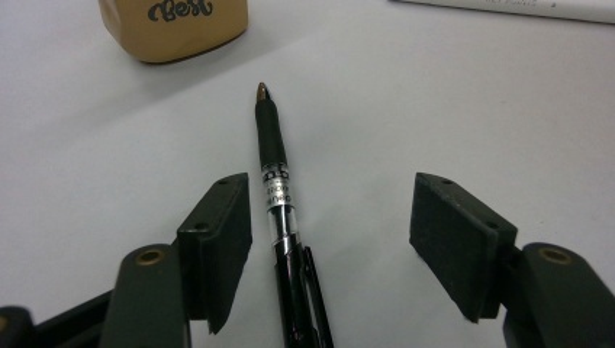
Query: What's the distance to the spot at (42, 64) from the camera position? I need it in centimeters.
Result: 19.6 centimeters
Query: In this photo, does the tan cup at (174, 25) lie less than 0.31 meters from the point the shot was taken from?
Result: yep
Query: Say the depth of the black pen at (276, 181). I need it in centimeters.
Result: 13.5 centimeters
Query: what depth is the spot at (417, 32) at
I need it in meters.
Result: 0.195 meters
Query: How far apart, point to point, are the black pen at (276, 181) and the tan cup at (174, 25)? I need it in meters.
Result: 0.106 meters
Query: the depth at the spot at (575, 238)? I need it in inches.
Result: 5.0 inches
